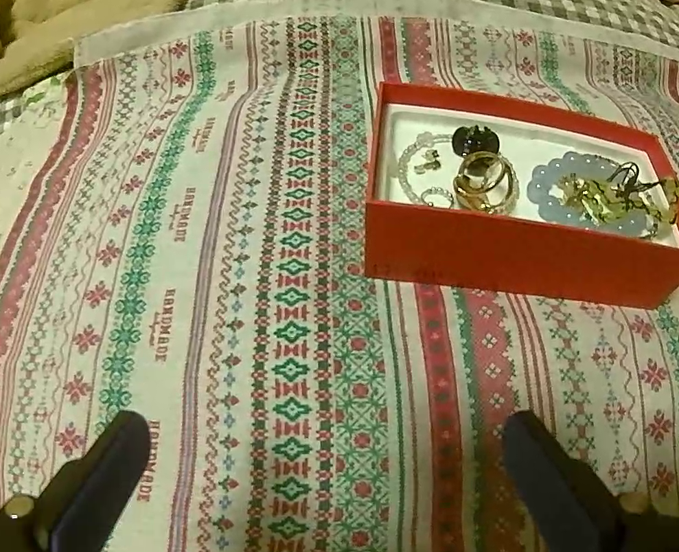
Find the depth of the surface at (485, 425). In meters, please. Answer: 0.175
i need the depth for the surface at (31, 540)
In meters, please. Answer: 0.050
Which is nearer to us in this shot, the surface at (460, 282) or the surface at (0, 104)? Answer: surface at (460, 282)
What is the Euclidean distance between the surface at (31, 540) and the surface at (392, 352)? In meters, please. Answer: 0.164
